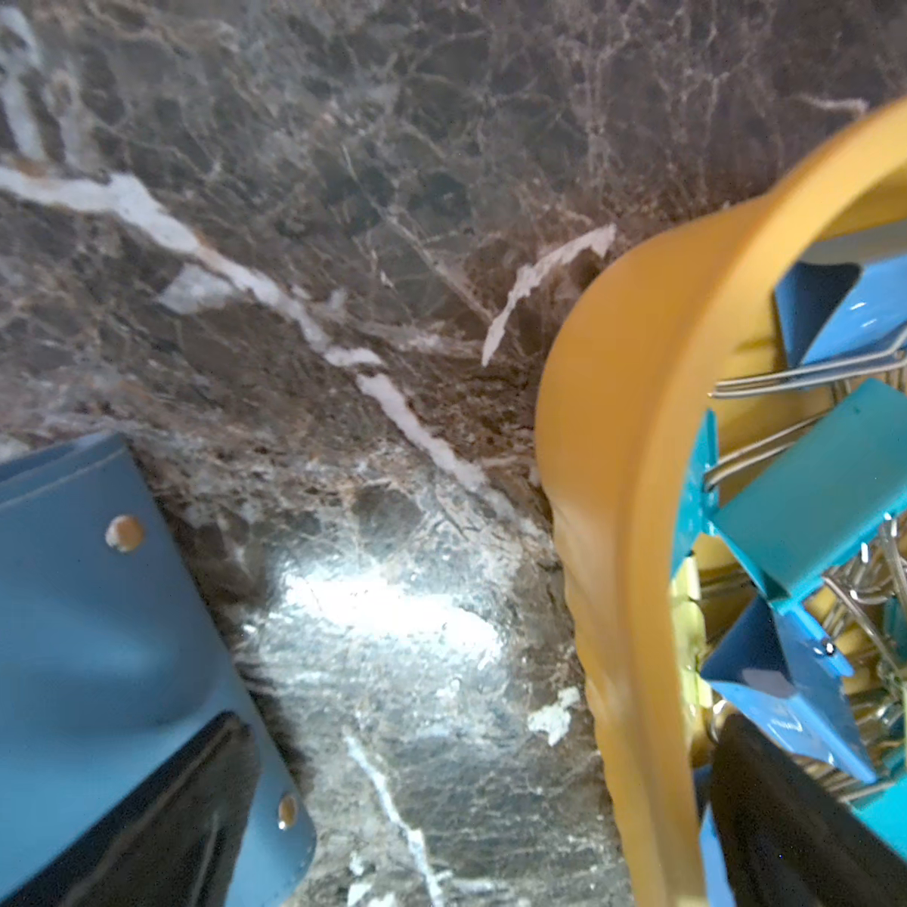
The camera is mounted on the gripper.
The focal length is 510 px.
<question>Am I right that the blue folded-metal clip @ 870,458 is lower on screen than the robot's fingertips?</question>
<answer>No</answer>
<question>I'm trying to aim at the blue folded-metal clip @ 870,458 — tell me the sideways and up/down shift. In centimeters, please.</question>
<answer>Right 8.9 cm; up 3.3 cm</answer>
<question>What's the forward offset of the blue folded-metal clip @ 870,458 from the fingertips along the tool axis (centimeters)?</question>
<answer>Roughly 4.1 cm</answer>
